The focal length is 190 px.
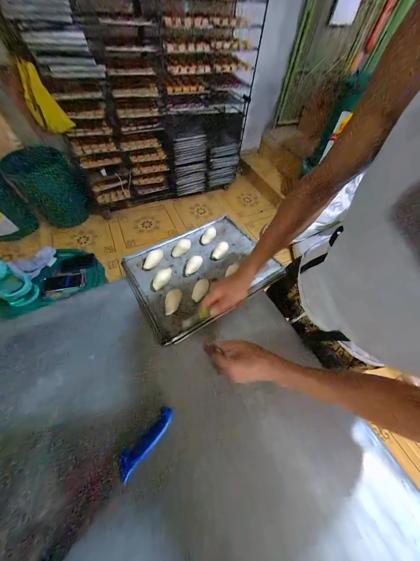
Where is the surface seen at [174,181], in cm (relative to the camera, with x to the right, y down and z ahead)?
(-33.8, -94.4, 178.1)

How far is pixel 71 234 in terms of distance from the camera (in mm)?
1784

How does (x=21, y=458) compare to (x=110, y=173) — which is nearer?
(x=21, y=458)

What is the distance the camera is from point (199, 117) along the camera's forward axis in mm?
1563

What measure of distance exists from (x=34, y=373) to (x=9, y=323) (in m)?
0.14

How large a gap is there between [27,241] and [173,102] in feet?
5.51

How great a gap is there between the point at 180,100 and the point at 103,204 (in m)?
1.05

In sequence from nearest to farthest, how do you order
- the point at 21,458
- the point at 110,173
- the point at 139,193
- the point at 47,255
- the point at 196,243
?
the point at 21,458, the point at 196,243, the point at 47,255, the point at 110,173, the point at 139,193

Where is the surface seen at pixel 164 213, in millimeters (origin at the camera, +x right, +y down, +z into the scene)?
(-454, -665, 1851)

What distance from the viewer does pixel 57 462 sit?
40.3 centimetres

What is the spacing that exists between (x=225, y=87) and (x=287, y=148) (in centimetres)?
106.4

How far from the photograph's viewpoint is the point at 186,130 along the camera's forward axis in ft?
4.95

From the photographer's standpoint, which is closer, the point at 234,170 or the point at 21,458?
the point at 21,458

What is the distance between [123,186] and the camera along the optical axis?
1691 millimetres

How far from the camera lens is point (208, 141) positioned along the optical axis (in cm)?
170.8

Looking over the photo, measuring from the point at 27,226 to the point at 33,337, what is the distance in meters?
1.68

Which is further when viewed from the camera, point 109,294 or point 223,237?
point 223,237

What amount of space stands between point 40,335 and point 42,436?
0.741 feet

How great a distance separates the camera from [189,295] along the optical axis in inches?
21.76

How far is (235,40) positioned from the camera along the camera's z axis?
127.6 centimetres

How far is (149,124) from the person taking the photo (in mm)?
1315

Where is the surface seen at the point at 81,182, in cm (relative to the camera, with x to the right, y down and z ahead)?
(-105.5, -80.0, 153.2)

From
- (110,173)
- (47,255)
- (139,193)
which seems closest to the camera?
(47,255)
